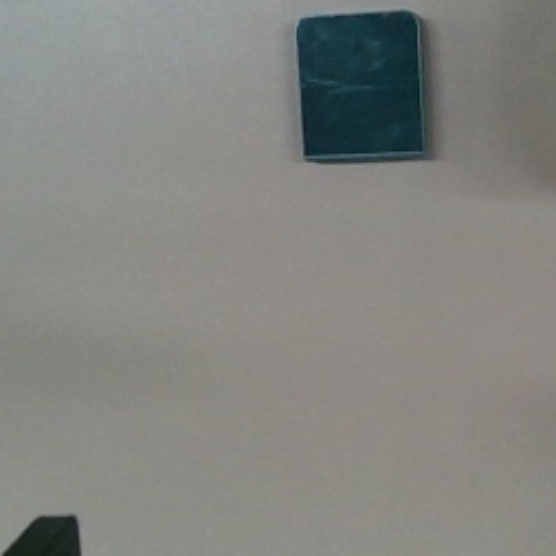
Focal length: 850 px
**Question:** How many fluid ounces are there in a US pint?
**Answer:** 16 fluid ounces

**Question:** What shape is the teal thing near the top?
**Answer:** It is roughly rectangular, with rounded upper corners.

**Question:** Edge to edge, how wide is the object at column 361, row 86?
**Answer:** The width across the object at column 361, row 86 works out to 7.2 centimetres.

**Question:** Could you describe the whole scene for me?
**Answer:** A mostly bare, greyish-beige surface fills the view, with soft, uneven shading across it. A dark teal object with pale scuff marks and lighter edges sits near the top, right of centre. A small black shape, probably part of the gripper, shows at the bottom-left corner.

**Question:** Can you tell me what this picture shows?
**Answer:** It shows a dark teal, flat-looking object on a plain greyish surface, with a bit of something black poking in at the bottom-left corner.

